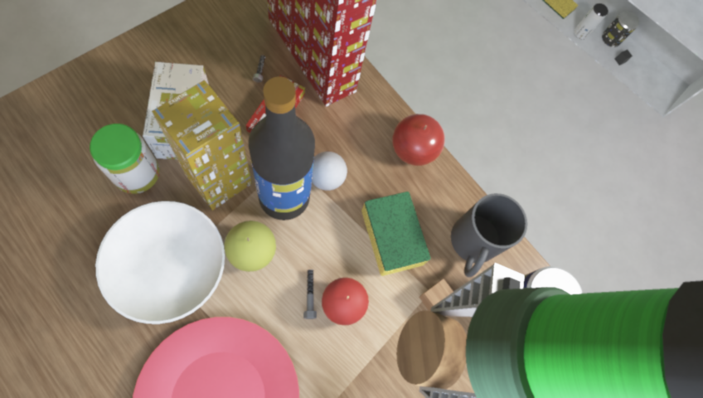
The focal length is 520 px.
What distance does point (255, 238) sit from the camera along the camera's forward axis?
675 millimetres

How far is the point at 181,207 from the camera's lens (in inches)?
28.01

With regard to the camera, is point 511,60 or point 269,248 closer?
point 269,248

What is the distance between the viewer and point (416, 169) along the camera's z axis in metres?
0.80

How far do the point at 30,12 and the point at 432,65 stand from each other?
4.296 ft

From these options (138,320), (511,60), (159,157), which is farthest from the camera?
(511,60)

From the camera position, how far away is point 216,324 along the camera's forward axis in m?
0.68

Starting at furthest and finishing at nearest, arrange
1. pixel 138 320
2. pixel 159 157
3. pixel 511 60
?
pixel 511 60 → pixel 159 157 → pixel 138 320

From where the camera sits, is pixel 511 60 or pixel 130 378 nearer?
pixel 130 378

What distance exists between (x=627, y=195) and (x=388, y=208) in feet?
4.12

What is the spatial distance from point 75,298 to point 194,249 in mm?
164

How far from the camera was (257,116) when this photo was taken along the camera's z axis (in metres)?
0.78

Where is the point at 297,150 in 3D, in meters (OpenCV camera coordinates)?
(-0.059, -0.053, 0.561)

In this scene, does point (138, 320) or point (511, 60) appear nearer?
point (138, 320)

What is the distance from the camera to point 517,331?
0.29 m

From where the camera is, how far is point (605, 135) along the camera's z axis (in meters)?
1.73

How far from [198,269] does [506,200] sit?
43.3cm

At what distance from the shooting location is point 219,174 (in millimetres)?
658

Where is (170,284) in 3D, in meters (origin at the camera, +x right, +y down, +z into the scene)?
(-0.247, 0.117, 0.702)

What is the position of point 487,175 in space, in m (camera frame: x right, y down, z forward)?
(0.432, -0.075, 1.633)

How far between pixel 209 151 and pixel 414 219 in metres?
0.30

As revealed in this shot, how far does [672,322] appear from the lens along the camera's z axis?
224mm

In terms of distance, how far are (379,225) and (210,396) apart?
316 millimetres
